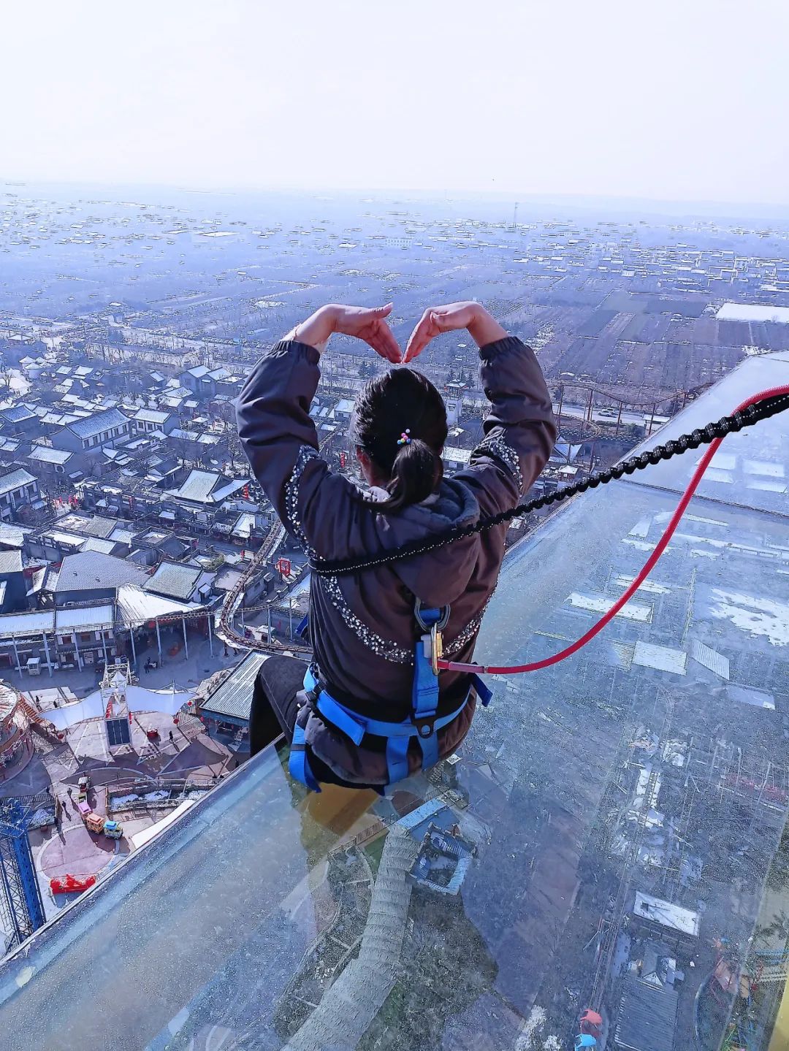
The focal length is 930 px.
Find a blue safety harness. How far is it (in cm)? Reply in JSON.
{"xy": [385, 727], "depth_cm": 164.0}
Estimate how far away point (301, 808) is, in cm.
178.6
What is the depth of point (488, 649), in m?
2.299
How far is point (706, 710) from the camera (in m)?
2.094
